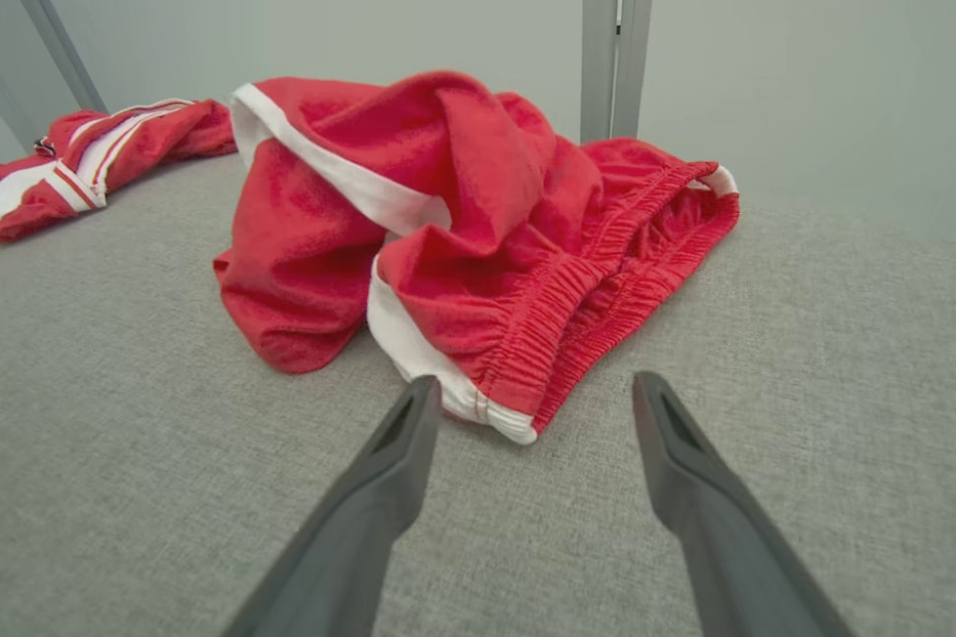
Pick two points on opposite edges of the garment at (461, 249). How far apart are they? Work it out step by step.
Actual size ≈ 15.6 cm
Endpoints: (244, 183), (653, 308)
Size in pixels = sqrt((653 - 244)^2 + (308 - 183)^2) = 428 px
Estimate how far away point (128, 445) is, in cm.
16.7
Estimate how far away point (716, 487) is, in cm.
7.7
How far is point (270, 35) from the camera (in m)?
0.689
